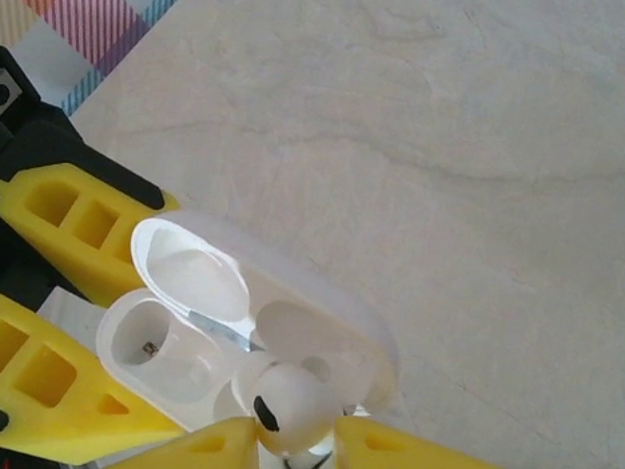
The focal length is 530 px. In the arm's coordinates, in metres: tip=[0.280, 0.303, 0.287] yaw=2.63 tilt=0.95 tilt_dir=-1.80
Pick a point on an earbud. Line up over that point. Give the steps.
Earbud: pixel (290, 408)
Spot straight below the gripper: (294, 444)
Error right in the picture: about 0.000 m
Error up in the picture: about 0.006 m
Picture right, in the arm's axes = (cos(yaw), sin(yaw)) = (cos(2.63), sin(2.63)) = (-0.872, 0.490)
Picture up, in the arm's axes = (-sin(yaw), cos(yaw)) = (-0.490, -0.872)
Move = error right * picture right + error up * picture up = 0.000 * (-0.872, 0.490) + 0.006 * (-0.490, -0.872) = (-0.003, -0.005) m
Goal = tip + move = (0.280, 0.303) + (-0.003, -0.005) = (0.277, 0.298) m
Distance to move = sqrt((-0.003)^2 + (-0.005)^2) = 0.006 m
Already lined up (within 0.02 m)? 0.006 < 0.02, so yes
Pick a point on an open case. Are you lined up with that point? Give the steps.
Open case: pixel (172, 338)
Spot straight below the gripper: (294, 444)
Error right in the picture: about -0.028 m
Error up in the picture: about 0.022 m
Picture right, in the arm's axes = (cos(yaw), sin(yaw)) = (cos(2.63), sin(2.63)) = (-0.872, 0.490)
Picture up, in the arm's axes = (-sin(yaw), cos(yaw)) = (-0.490, -0.872)
Move = error right * picture right + error up * picture up = -0.028 * (-0.872, 0.490) + 0.022 * (-0.490, -0.872) = (0.014, -0.033) m
Goal = tip + move = (0.280, 0.303) + (0.014, -0.033) = (0.294, 0.270) m
Distance to move = sqrt(0.014^2 + (-0.033)^2) = 0.036 m
Lined up (within 0.02 m)? 0.036 >= 0.02, so no
